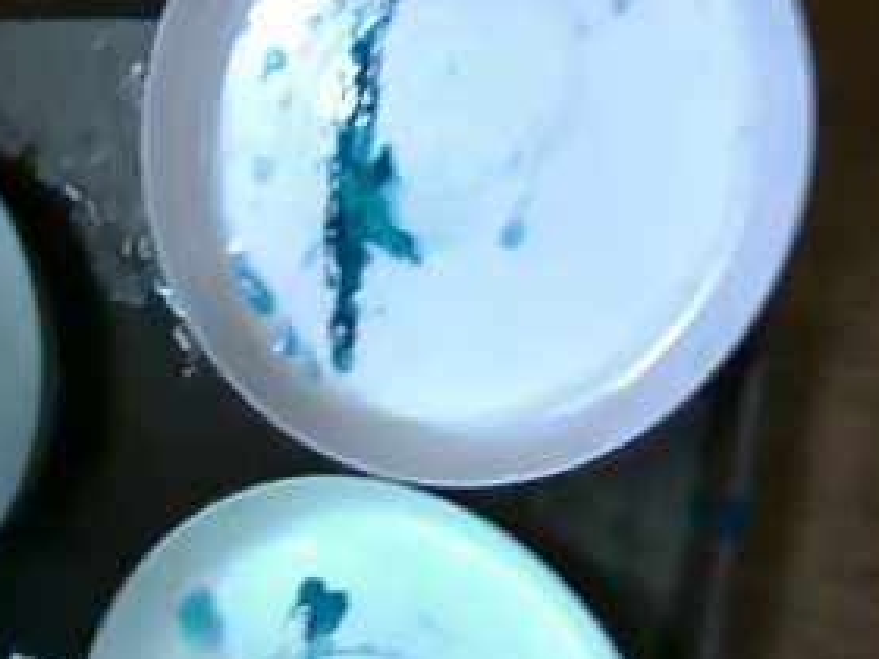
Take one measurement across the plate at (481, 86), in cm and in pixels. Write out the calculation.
True size ≈ 18.6 cm
Opposite edges: (145, 130), (811, 130)
Apparent size = 811 − 145 = 666 px
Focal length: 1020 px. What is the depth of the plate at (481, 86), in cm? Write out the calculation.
Distance from the camera = focal length × true size / apparent size = 1020 × 18.6 / 666 = 28.5 cm
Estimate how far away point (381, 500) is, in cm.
29.7
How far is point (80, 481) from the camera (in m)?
0.36
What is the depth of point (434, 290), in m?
0.30
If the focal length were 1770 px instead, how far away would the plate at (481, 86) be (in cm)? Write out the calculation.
Distance from the camera = focal length × true size / apparent size = 1770 × 18.6 / 666 = 49.4 cm
